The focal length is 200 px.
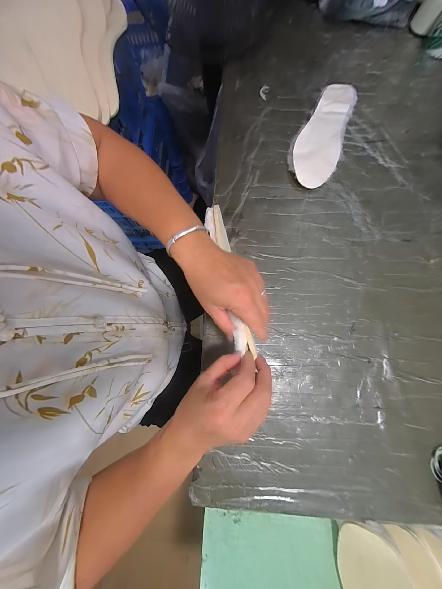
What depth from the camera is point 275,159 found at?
0.426m

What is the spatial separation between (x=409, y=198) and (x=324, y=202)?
16.9 centimetres

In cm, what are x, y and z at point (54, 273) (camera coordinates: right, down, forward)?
(-15.7, -2.0, 18.5)

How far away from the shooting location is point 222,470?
0.293m

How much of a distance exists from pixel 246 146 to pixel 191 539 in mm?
1491

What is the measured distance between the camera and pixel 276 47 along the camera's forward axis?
48.4cm

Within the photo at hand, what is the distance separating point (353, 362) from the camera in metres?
0.329

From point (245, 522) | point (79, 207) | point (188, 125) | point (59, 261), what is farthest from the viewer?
point (188, 125)

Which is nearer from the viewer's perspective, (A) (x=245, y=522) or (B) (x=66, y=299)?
(B) (x=66, y=299)

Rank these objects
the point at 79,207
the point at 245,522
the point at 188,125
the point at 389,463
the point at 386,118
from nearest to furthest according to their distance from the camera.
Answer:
the point at 79,207
the point at 389,463
the point at 245,522
the point at 386,118
the point at 188,125

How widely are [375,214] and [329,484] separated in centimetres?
47.5

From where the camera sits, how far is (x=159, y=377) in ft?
0.962

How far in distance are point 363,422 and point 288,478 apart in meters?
0.143

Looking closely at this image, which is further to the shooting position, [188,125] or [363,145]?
[188,125]

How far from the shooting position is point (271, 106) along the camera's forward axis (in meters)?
0.456

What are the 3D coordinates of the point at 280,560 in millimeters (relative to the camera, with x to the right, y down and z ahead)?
(94, 419, 307)

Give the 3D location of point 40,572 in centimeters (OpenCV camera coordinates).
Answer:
(-14.5, 22.4, 15.7)

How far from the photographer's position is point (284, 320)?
349mm

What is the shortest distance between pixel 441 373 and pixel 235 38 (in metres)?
0.889

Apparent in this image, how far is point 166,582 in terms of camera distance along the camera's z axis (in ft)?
3.051

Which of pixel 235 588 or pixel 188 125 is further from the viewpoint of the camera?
pixel 188 125

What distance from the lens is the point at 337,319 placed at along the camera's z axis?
0.346m

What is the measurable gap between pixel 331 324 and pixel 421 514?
27.6 centimetres
